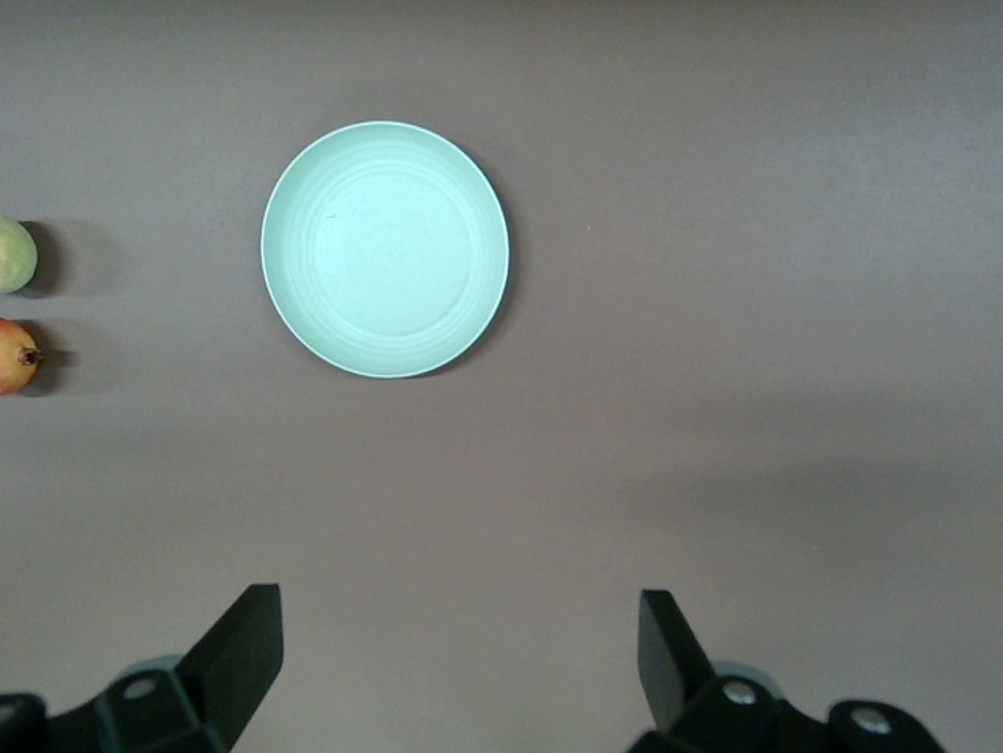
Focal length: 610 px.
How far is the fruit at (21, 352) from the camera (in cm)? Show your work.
Physical span: about 5.9 cm
Edges: (21, 327), (21, 388)
Apparent span = 388 - 327 = 61 px
Depth = focal length * physical span / apparent span = 610 * 5.9 / 61 = 59.0 cm
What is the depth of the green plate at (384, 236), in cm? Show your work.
Physical span: about 23.0 cm
Edges: (385, 123), (385, 377)
Apparent span = 377 - 123 = 254 px
Depth = focal length * physical span / apparent span = 610 * 23.0 / 254 = 55.2 cm
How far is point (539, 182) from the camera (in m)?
0.552
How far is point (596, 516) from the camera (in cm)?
60.0
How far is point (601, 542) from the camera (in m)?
0.604
